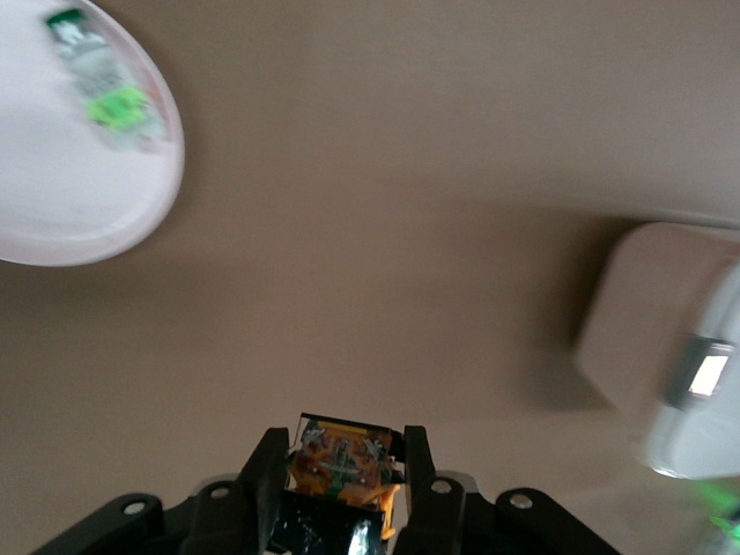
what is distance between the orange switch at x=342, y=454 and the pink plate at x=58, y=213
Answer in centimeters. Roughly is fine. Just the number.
30
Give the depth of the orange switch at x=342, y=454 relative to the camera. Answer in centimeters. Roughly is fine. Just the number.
15
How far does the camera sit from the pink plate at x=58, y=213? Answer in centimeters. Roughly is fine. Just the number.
33
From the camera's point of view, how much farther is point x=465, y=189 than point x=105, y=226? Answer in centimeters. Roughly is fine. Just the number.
7
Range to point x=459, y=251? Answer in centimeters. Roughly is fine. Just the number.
43
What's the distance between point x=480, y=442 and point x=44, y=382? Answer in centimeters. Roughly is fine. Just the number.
46
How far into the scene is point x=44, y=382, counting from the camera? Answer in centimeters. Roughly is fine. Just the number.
38
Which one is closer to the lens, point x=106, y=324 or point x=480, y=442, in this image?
point x=106, y=324
